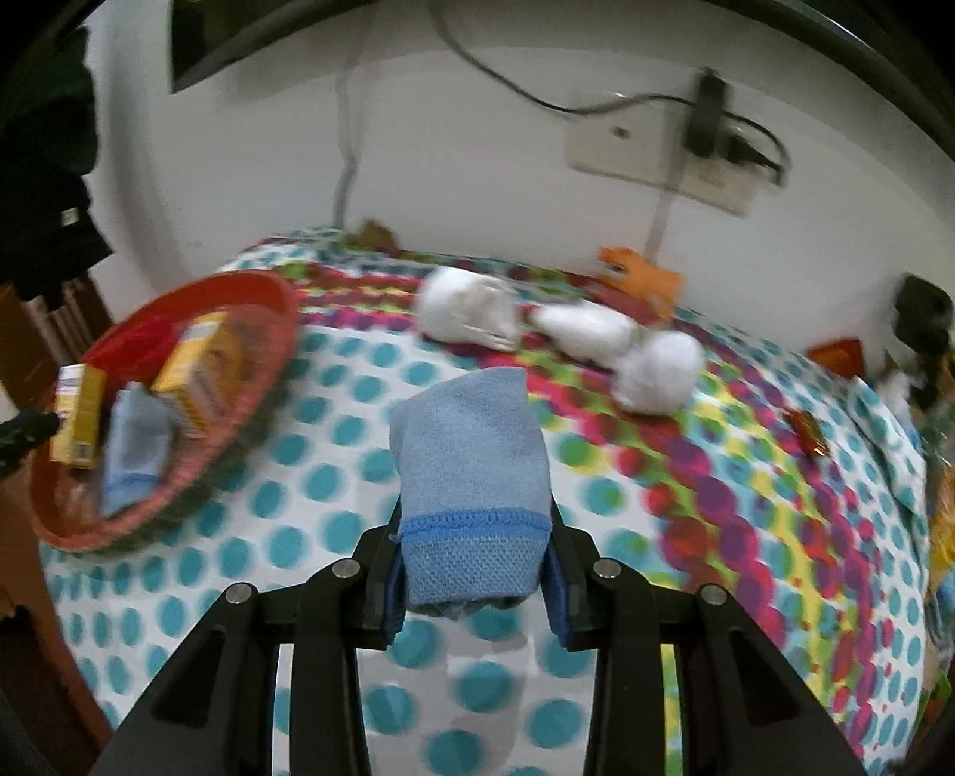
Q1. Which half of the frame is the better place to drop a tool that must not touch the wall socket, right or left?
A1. Left

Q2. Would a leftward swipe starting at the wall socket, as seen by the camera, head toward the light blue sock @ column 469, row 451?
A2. Yes

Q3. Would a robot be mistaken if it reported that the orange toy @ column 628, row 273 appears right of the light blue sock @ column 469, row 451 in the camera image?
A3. No

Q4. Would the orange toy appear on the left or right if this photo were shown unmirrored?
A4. Right

